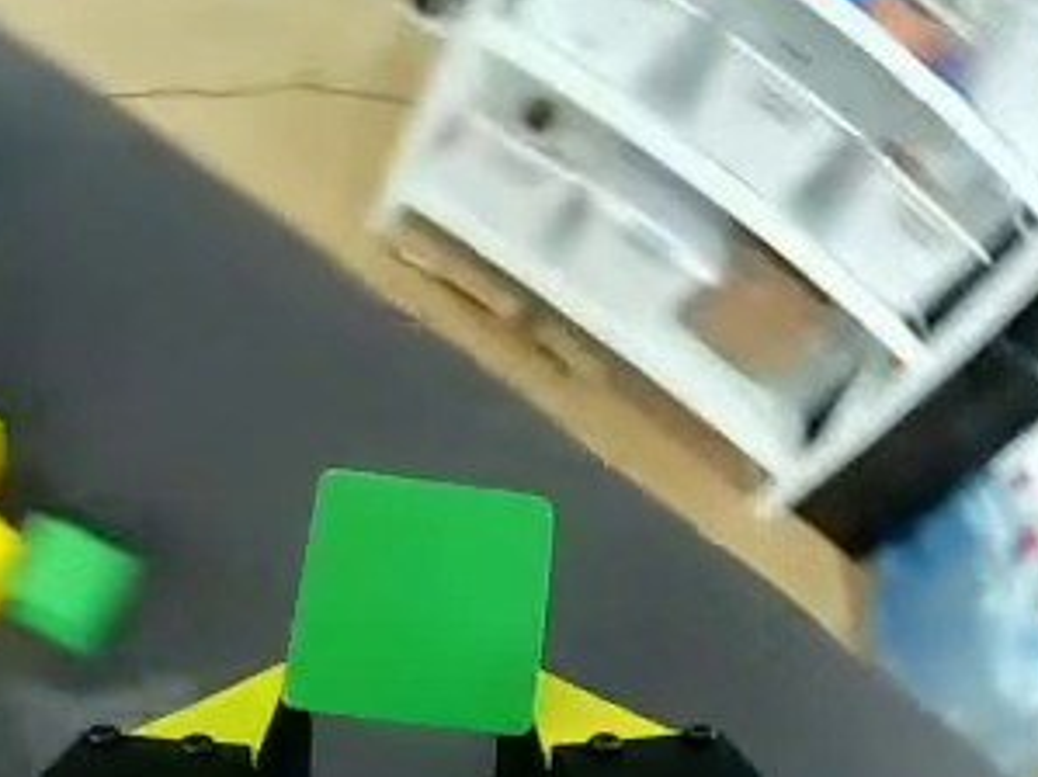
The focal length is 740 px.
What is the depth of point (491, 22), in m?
1.222
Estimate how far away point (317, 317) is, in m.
0.357
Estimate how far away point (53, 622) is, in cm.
20.5
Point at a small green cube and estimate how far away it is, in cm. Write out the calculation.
Location: (425, 605)
Edge pixels: (299, 587), (547, 618)
Size in pixels = √((547 - 299)² + (618 - 587)²) = 250 px
True size ≈ 3.0 cm
Distance from the camera = focal length · true size / size in pixels = 740 · 3.0 / 250 = 8.9 cm
